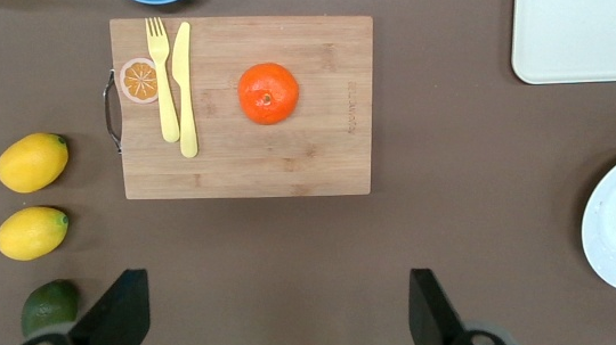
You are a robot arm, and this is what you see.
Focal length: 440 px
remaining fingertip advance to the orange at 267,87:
35.9 cm
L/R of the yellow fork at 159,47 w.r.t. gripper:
Left
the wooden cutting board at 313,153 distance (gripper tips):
42.4 cm
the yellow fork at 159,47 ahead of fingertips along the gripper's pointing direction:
39.7 cm
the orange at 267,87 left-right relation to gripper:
Left
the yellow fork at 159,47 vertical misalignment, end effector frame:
Up: 10.9 cm
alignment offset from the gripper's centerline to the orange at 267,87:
Left: 3.8 cm, up: 6.0 cm
